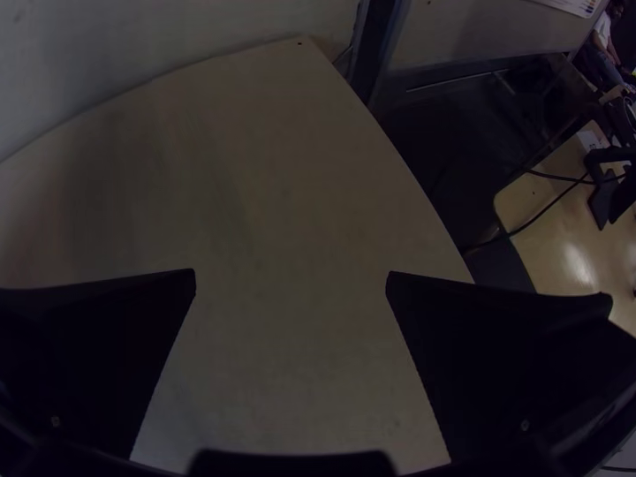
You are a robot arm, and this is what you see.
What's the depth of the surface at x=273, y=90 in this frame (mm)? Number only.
352
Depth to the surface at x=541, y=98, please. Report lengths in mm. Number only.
1736
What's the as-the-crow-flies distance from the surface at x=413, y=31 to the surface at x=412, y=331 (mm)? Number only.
612
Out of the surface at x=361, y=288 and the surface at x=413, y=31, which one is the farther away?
surface at x=413, y=31
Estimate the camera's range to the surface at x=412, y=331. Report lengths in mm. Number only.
94
